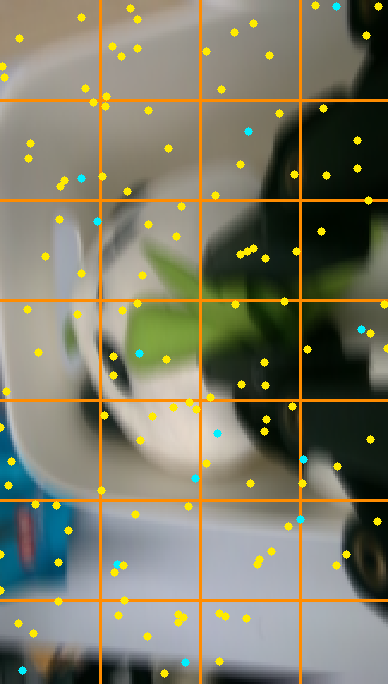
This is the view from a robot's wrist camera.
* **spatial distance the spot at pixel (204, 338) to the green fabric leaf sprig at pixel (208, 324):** 0.004 m.
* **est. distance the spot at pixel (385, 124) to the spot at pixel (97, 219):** 0.205 m.
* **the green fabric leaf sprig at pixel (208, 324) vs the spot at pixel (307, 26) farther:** The spot at pixel (307, 26).
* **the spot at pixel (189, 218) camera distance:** 0.137 m.
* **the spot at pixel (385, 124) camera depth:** 0.051 m.
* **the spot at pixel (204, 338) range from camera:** 0.106 m.
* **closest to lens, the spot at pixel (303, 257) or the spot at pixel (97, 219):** The spot at pixel (303, 257).
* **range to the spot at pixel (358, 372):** 0.078 m.
